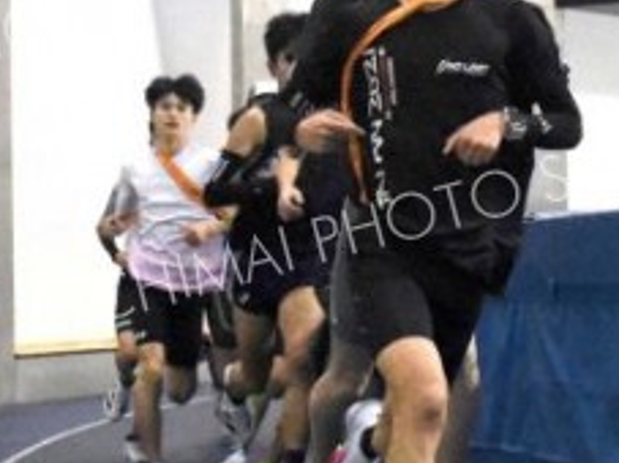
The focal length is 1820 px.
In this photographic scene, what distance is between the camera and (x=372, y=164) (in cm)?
466

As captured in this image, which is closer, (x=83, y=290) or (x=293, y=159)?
(x=293, y=159)

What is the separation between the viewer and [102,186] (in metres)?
17.5

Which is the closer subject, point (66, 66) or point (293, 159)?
point (293, 159)

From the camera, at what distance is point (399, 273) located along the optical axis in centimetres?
461

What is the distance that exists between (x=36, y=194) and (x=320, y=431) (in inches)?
448

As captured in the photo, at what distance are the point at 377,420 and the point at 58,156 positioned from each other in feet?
39.7

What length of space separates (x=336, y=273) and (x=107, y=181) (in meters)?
12.9

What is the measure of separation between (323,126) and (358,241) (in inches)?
12.8

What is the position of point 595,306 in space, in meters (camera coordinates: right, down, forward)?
(0.99, 0.26, 6.27)

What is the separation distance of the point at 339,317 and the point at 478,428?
2.32m

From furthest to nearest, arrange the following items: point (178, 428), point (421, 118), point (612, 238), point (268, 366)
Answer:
point (178, 428) > point (268, 366) > point (612, 238) > point (421, 118)

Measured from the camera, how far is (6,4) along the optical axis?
49.8ft

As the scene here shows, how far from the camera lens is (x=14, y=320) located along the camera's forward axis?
1606 centimetres

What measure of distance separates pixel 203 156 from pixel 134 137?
31.7 feet

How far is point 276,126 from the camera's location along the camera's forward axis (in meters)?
6.52

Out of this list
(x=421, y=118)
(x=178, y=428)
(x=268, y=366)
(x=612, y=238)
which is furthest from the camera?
(x=178, y=428)

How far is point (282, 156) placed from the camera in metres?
7.05

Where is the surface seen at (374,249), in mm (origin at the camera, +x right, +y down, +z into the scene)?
(168, 45, 4658)

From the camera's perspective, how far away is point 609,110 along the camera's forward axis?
24217 millimetres

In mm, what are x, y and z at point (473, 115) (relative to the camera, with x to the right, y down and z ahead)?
(415, -294, 4602)

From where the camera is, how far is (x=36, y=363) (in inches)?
623

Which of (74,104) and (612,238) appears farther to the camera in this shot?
(74,104)
